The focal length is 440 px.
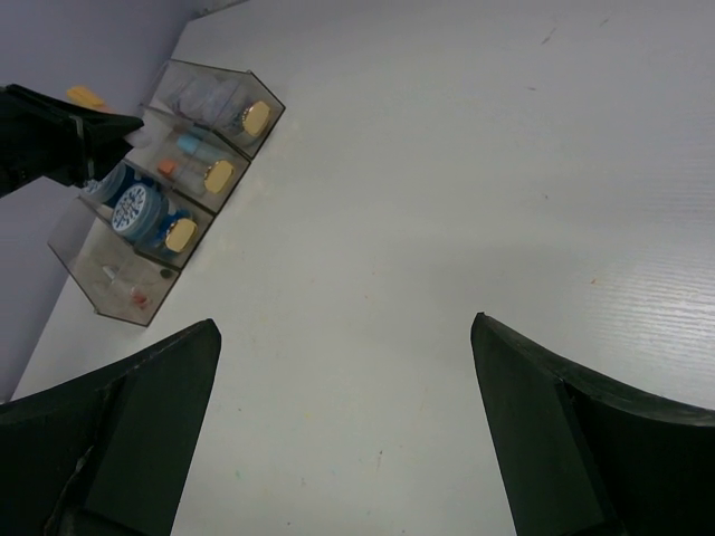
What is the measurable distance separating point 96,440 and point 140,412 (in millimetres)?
15

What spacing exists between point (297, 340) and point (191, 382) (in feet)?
0.920

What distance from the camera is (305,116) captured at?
1.690 feet

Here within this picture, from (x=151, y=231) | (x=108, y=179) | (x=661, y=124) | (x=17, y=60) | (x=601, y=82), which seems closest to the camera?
(x=661, y=124)

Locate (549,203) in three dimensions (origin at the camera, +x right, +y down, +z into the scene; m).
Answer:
(0.141, -0.050, 0.328)

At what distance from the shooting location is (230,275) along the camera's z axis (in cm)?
48.1

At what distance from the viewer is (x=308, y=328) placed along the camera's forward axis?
40.1 centimetres

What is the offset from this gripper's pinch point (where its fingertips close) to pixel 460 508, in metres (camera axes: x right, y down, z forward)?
(0.071, 0.135, 0.136)

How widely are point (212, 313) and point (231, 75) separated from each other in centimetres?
28.2

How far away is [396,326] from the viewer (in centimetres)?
35.7

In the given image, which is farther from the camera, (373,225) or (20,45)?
(20,45)

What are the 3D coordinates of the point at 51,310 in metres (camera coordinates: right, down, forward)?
(-0.477, 0.062, 0.678)

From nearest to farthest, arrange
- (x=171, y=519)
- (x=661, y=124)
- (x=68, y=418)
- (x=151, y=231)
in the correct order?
(x=68, y=418), (x=171, y=519), (x=661, y=124), (x=151, y=231)

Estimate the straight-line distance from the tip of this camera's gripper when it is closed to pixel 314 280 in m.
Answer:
0.271

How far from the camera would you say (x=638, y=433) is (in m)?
0.060

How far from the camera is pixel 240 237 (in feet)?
1.628

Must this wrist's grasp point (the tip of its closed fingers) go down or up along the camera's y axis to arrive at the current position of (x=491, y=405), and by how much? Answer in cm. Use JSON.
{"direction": "down", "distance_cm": 2.0}

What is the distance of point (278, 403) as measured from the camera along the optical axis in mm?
388

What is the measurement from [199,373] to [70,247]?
2.081 ft

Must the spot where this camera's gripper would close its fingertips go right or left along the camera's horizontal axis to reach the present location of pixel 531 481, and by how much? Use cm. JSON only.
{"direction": "right", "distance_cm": 4.4}

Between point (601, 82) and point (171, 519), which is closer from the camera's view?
point (171, 519)

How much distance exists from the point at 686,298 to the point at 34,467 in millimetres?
316

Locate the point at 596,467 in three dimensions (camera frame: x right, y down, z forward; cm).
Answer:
(3.8, 3.2, 7.1)

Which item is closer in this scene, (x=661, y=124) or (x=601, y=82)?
(x=661, y=124)

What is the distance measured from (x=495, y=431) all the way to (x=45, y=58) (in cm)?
79.9

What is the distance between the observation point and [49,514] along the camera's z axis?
69 millimetres

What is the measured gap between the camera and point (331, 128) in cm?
48.3
